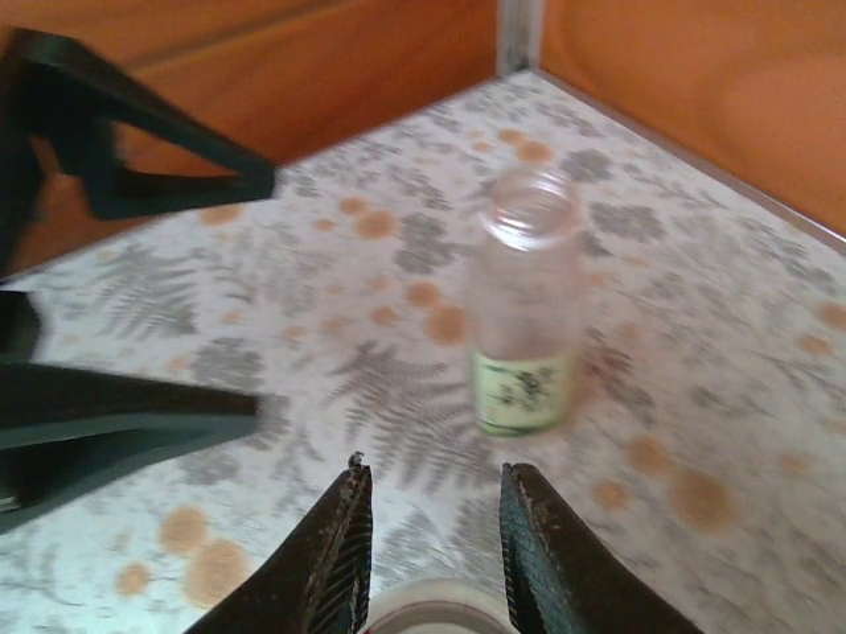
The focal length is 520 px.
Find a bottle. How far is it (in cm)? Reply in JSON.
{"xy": [526, 284], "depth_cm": 23.2}
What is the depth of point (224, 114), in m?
0.572
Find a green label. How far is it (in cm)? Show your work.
Pixel: (521, 395)
Endpoints: (476, 390), (569, 392)
Apparent size = sqrt((569 - 476)^2 + (392 - 390)^2) = 93 px
Actual size ≈ 5.4 cm
Depth = focal length * actual size / apparent size = 520 * 5.4 / 93 = 30.2 cm
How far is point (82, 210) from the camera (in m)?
0.564
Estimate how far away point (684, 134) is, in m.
0.568
